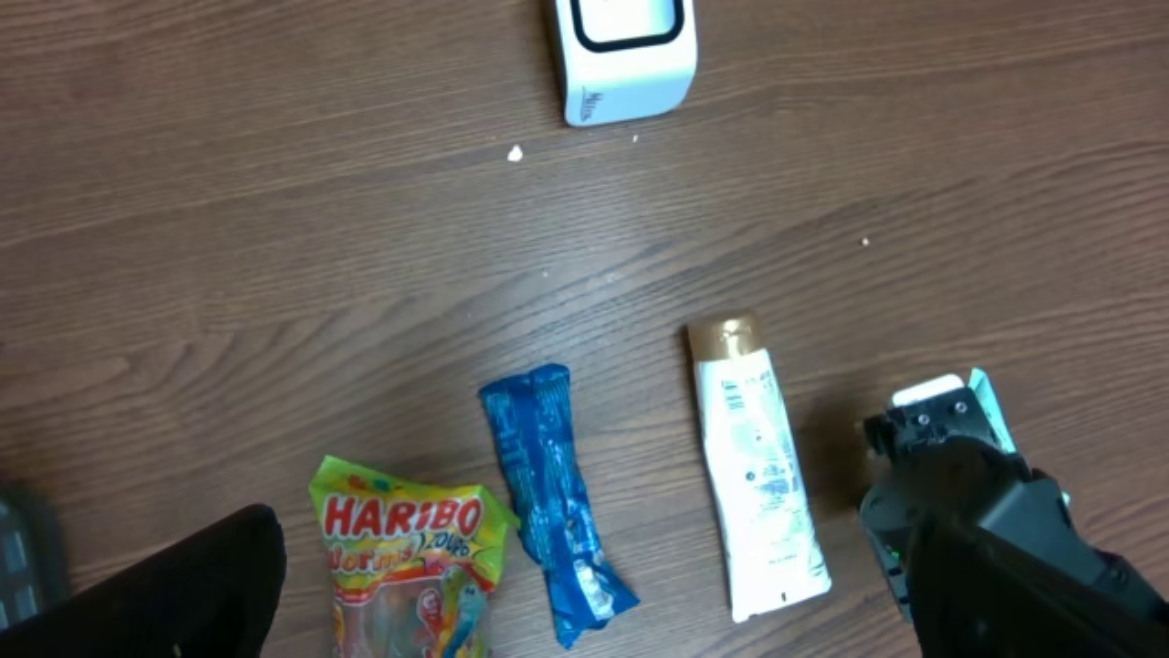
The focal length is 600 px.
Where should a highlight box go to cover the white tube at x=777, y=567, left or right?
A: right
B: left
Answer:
A
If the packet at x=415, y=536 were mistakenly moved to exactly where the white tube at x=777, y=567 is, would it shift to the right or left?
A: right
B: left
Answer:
A
